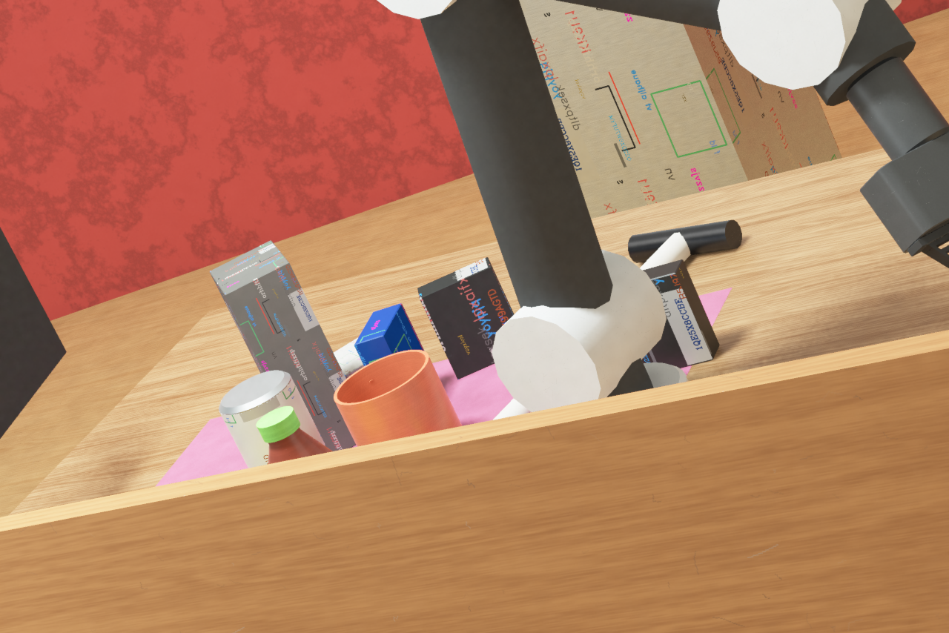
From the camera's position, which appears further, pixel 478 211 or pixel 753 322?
pixel 478 211

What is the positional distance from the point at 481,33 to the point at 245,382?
439 millimetres

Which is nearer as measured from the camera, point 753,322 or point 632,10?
point 632,10

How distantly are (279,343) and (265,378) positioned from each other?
0.09 meters

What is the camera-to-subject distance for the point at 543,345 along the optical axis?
188.5cm

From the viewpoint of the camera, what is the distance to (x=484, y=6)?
5.858 ft

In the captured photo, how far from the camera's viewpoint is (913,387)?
1.21 m

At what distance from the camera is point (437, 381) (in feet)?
6.76

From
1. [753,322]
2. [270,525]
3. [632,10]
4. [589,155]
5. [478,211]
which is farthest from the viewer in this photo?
[478,211]

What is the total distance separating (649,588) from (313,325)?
0.87m

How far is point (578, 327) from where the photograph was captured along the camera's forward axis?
1.87 m

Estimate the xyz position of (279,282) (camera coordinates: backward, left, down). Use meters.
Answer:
(-2.142, 0.168, -0.029)

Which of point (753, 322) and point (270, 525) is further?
point (753, 322)

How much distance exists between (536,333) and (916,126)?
352mm

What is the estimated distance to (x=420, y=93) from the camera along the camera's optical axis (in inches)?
208.98

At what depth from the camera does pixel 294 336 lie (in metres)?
2.16

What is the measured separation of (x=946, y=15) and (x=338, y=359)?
2926mm

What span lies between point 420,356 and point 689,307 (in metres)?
0.23

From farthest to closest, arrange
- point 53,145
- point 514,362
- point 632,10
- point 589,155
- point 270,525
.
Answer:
1. point 53,145
2. point 589,155
3. point 514,362
4. point 632,10
5. point 270,525

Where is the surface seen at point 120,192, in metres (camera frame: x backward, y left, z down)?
(-5.543, 0.791, -0.277)

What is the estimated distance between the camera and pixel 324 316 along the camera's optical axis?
8.377ft

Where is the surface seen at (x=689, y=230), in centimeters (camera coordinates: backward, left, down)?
(-225.4, -19.5, -7.8)

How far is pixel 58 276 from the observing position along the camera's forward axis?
5665 mm
